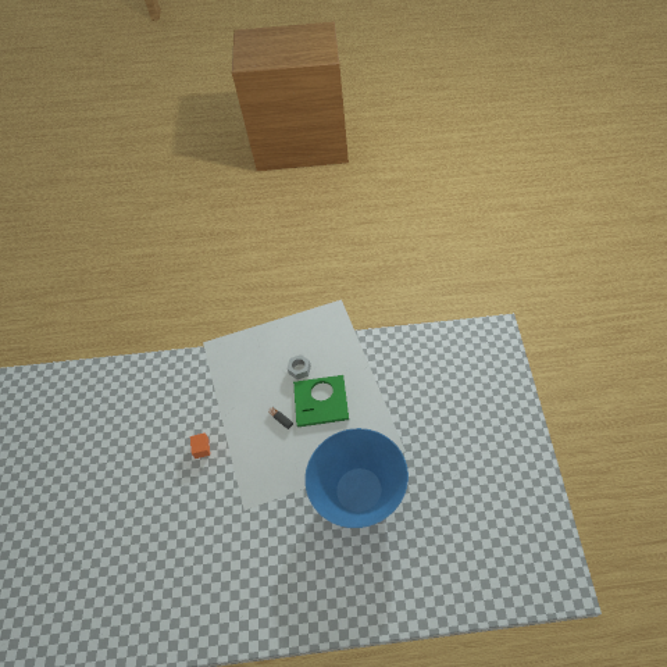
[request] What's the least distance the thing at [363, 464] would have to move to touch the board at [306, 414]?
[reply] 0.075 meters
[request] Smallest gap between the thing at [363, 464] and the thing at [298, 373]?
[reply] 0.169 meters
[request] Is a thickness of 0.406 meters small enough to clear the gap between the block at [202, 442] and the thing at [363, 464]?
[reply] no
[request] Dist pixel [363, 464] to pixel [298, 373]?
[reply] 0.216 meters
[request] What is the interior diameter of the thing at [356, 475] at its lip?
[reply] 0.159 meters
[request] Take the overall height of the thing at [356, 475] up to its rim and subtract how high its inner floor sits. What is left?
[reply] 0.065 meters
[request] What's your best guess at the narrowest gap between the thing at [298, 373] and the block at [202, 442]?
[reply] 0.184 meters
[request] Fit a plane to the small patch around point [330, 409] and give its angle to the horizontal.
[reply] 0°
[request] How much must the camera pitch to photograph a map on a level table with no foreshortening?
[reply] 34°
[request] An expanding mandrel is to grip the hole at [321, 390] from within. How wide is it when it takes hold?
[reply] 0.041 meters
